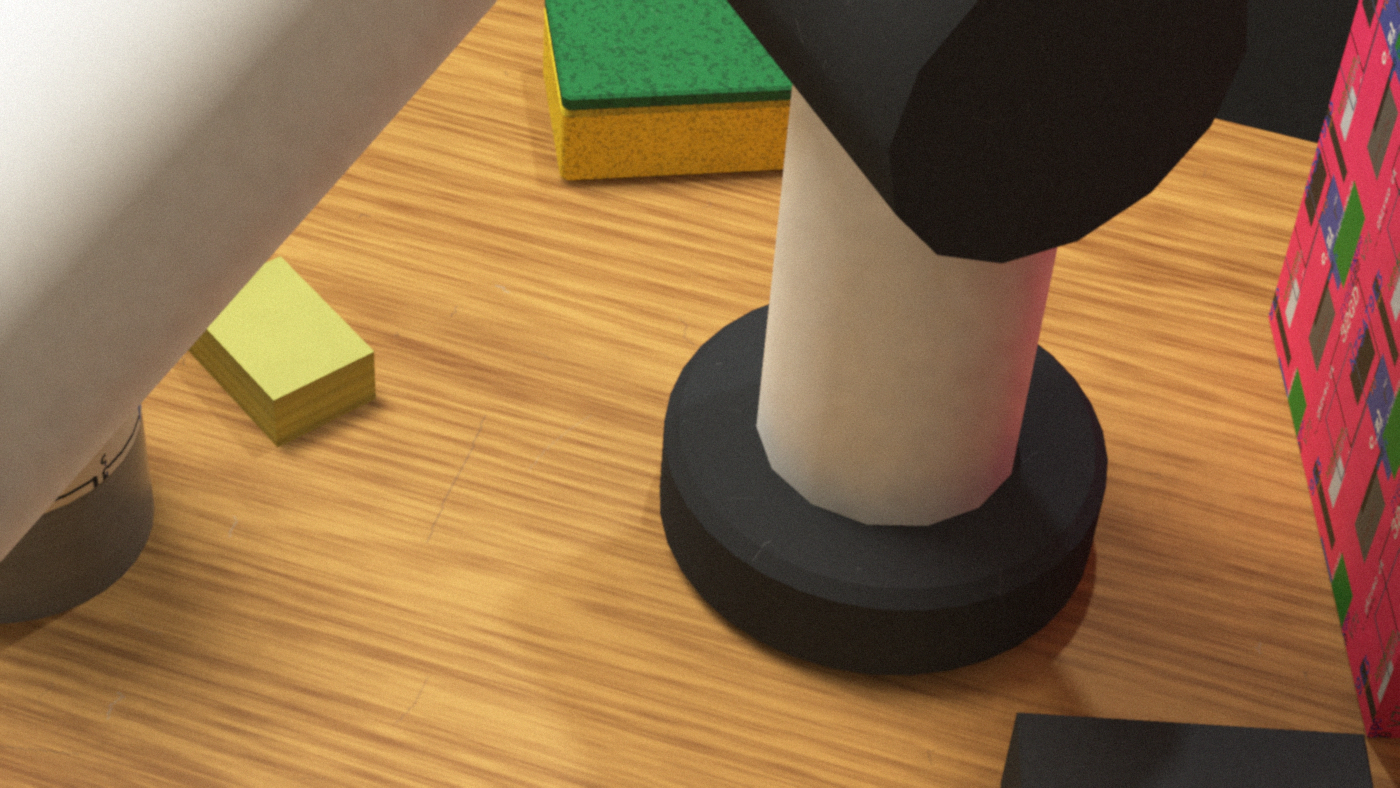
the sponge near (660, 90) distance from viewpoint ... 32.9in.
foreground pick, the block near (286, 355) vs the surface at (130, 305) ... The surface at (130, 305).
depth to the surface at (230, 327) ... 30.5in.
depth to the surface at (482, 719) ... 27.7in.
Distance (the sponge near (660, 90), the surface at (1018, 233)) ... 9.4in.
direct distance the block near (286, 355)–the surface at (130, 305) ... 15.0in.
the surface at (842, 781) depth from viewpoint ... 27.4in.
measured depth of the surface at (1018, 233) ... 24.5in.
